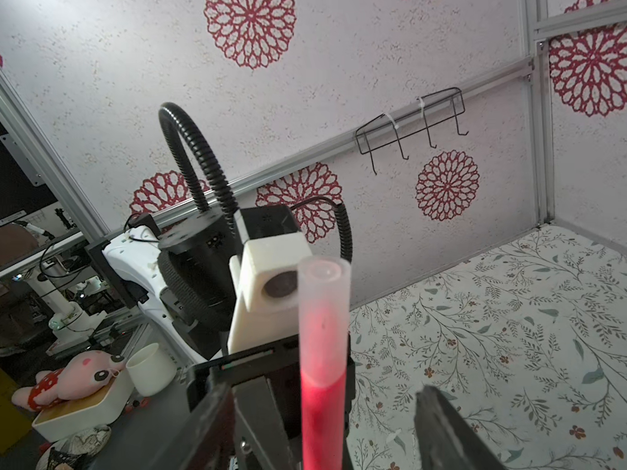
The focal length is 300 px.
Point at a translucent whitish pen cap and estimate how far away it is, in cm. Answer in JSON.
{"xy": [324, 274], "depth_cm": 8.8}
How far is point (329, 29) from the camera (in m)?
0.608
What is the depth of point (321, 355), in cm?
9.4
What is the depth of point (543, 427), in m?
0.417
